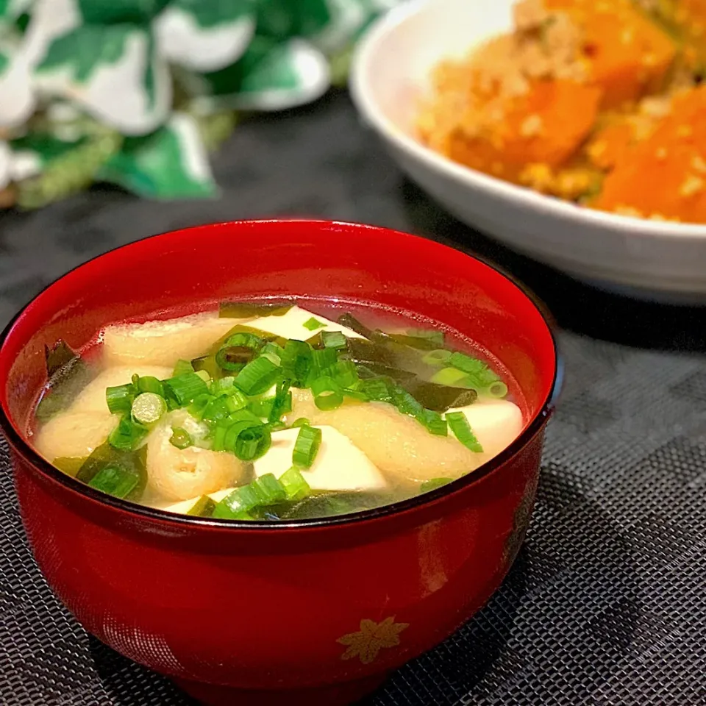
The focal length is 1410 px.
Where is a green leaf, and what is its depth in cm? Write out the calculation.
Pixel: (110, 75)
Edges: (48, 47), (170, 103)
Size in pixels = sqrt((170 - 48)^2 + (103 - 47)^2) = 134 px
Real size: about 4.8 cm
Distance from the camera = focal length * real size / size in pixels = 1410 * 4.8 / 134 = 50.5 cm
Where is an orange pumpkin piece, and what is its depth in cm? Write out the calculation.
Pixel: (530, 130)
Edges: (457, 161), (599, 98)
Size in pixels = sqrt((599 - 457)^2 + (161 - 98)^2) = 155 px
Real size: about 4.4 cm
Distance from the camera = focal length * real size / size in pixels = 1410 * 4.4 / 155 = 40.0 cm
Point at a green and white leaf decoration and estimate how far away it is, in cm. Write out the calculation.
Pixel: (269, 78)
Edges: (194, 87), (328, 65)
Size in pixels = sqrt((328 - 194)^2 + (87 - 65)^2) = 136 px
Real size: about 5.4 cm
Distance from the camera = focal length * real size / size in pixels = 1410 * 5.4 / 136 = 56.0 cm
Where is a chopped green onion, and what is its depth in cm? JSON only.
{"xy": [115, 481], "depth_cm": 26.9}
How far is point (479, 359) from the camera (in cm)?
30.6
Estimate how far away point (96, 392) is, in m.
0.29
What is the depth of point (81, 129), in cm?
50.7
